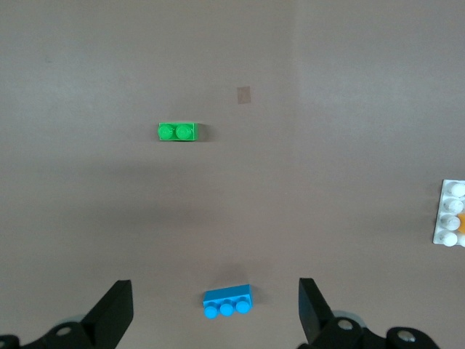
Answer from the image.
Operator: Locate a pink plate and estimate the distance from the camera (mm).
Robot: not in frame
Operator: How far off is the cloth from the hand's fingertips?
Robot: can't see any cloth
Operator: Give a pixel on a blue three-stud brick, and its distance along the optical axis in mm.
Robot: (x=227, y=301), 556 millimeters
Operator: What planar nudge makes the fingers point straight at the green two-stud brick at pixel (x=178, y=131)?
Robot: left 88 millimeters and up 112 millimeters
